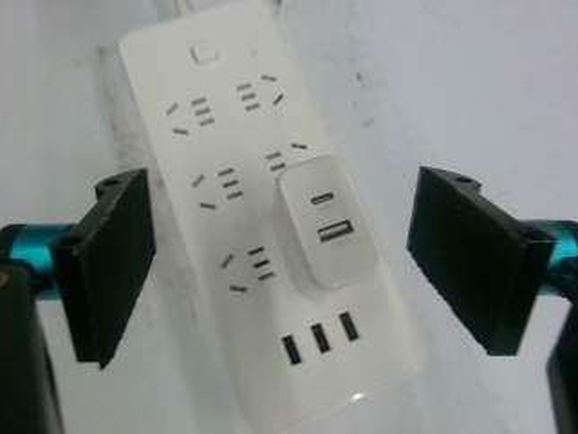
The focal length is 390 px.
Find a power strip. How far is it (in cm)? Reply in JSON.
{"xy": [297, 286], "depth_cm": 17.8}
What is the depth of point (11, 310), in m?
0.063
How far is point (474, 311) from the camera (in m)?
0.089
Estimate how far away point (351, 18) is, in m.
0.257
